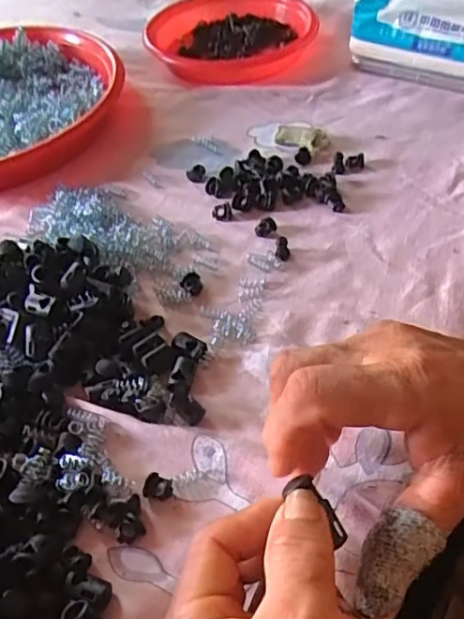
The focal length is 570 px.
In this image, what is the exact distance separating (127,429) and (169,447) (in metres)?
0.03

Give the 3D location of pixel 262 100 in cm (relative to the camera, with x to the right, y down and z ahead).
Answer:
(2.9, -17.9, 55.9)

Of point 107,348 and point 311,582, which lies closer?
point 311,582

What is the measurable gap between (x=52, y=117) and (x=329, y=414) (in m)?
0.41

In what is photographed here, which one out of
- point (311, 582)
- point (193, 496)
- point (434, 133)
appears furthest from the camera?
point (434, 133)

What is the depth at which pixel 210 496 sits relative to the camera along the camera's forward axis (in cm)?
27.1

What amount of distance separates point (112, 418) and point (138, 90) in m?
0.39

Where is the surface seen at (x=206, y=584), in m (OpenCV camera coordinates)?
(-0.009, 0.094, 0.180)

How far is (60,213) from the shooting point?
44.1 cm

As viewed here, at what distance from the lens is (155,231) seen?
1.384ft

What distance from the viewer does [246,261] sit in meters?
0.40

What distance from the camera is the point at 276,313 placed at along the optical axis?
0.36 m

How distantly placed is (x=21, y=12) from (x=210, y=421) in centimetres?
66.7

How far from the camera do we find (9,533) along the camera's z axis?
0.25 m

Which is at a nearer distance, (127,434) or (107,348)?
(127,434)

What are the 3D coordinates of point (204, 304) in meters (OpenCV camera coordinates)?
(-0.017, 0.000, 0.373)

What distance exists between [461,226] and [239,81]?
11.41 inches

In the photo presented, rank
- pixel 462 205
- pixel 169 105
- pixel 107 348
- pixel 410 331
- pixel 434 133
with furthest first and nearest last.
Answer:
pixel 169 105 > pixel 434 133 > pixel 462 205 > pixel 107 348 > pixel 410 331

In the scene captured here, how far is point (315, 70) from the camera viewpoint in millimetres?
615

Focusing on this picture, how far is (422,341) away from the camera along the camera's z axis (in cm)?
21.7

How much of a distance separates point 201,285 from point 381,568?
0.23 meters

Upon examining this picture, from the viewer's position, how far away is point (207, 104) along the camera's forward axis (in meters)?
0.56

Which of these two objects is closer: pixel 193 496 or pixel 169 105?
pixel 193 496
